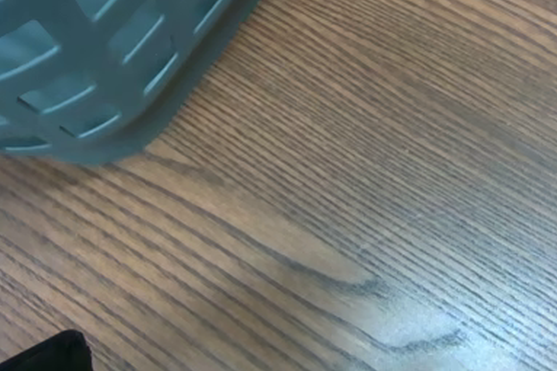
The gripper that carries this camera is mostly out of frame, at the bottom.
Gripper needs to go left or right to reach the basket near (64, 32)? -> Left.
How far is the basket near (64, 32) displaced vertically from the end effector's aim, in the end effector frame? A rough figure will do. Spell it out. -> Up by six centimetres.
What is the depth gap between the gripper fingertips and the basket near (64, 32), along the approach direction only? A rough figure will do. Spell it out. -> Five centimetres.
